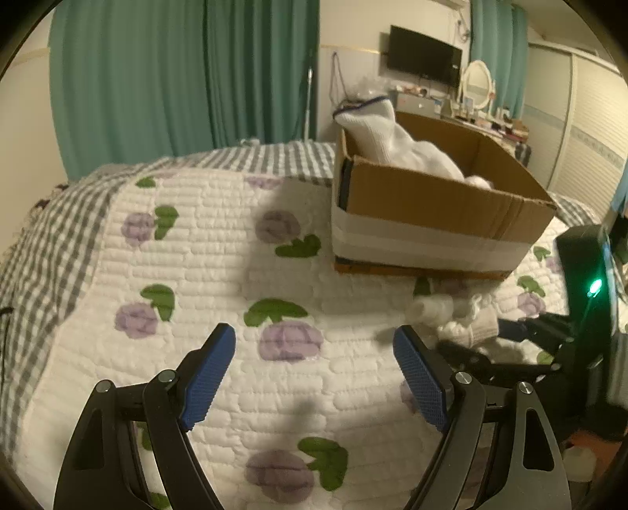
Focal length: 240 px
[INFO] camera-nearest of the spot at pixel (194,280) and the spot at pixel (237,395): spot at pixel (237,395)
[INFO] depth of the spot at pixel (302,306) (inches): 8
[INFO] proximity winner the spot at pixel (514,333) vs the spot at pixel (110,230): spot at pixel (514,333)
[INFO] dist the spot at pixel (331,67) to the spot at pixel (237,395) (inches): 83
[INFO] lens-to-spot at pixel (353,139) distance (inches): 7
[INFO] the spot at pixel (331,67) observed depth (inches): 57
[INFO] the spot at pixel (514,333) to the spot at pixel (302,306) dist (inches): 8
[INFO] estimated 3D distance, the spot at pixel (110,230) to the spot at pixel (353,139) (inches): 11
